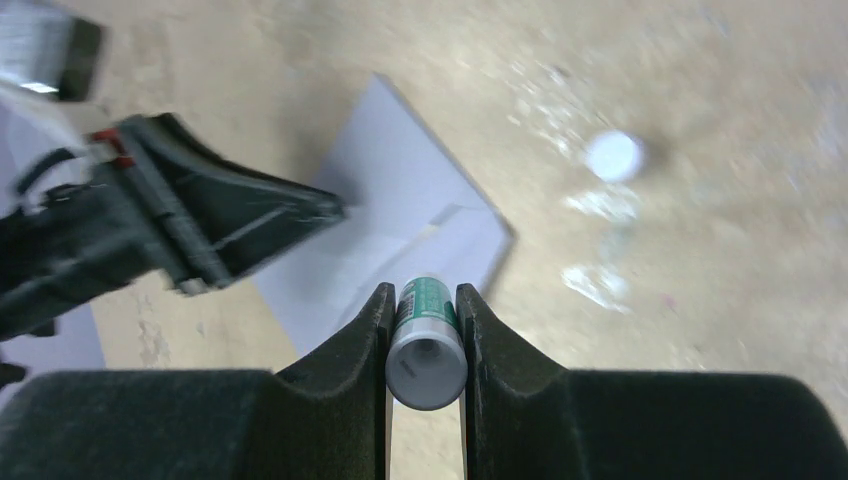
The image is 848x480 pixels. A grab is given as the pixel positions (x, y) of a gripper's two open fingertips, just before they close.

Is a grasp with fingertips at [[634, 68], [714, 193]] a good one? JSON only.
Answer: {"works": false, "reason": "slips"}

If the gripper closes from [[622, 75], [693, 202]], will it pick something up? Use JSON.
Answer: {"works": false, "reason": "slips"}

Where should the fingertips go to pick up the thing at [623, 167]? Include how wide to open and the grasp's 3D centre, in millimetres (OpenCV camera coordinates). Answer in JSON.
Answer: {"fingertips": [[618, 108], [626, 203]], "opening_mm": 41, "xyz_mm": [82, -38, 187]}

